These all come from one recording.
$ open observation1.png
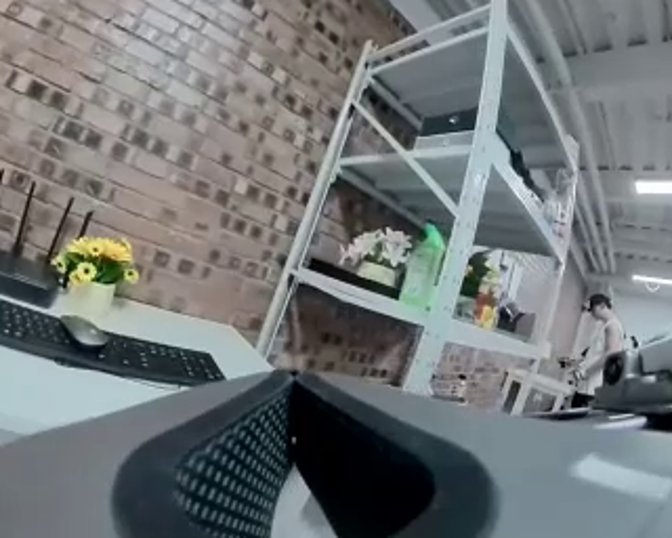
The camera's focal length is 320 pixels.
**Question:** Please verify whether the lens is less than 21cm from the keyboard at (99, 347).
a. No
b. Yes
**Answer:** a

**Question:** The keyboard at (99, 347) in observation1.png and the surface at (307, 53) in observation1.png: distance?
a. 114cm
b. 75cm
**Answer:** a

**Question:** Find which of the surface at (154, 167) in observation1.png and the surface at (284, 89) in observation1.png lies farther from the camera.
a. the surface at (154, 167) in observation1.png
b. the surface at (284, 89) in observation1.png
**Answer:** b

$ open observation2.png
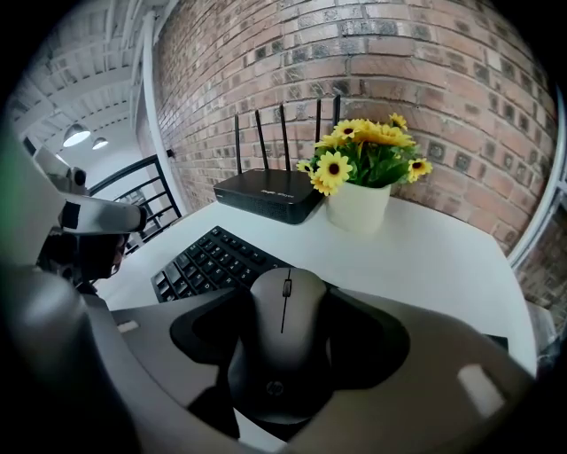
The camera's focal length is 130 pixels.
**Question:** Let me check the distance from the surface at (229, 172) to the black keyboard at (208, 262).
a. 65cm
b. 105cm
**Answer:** a

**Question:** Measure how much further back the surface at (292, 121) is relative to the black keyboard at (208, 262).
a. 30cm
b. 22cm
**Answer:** b

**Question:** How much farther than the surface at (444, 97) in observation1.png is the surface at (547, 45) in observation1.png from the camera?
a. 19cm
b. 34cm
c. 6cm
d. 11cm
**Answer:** a

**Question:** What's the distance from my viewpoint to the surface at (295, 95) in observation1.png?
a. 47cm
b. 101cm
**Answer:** b

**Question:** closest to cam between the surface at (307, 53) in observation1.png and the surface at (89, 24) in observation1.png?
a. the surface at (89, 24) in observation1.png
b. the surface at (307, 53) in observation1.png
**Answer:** a

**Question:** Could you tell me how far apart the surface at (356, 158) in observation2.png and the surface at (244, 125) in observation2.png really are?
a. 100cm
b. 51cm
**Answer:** b

